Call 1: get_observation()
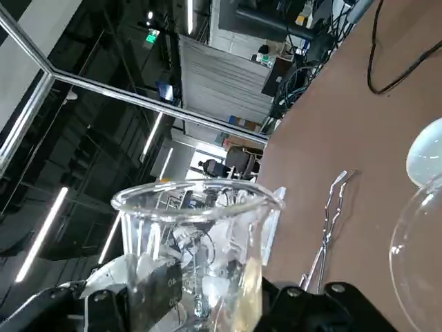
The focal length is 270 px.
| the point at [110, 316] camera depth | 95 mm |
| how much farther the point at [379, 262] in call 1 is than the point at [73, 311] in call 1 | 182 mm |
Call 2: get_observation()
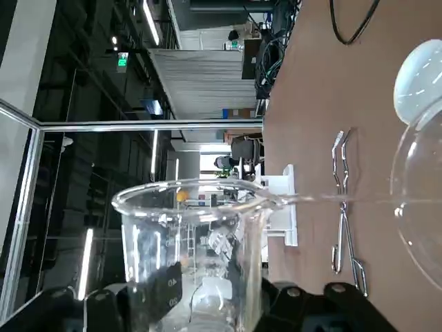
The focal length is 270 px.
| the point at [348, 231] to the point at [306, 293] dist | 333 mm |
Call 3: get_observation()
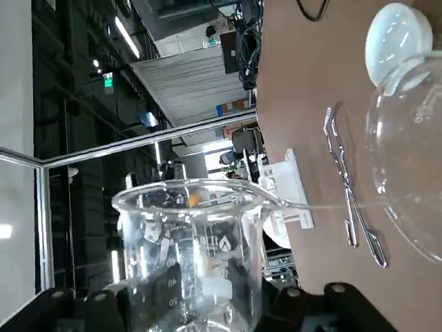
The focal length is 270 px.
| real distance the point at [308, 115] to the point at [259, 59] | 486 mm |
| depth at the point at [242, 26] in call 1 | 1161 mm |
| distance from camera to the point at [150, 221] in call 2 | 98 mm |
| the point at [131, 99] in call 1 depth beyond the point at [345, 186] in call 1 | 919 mm |
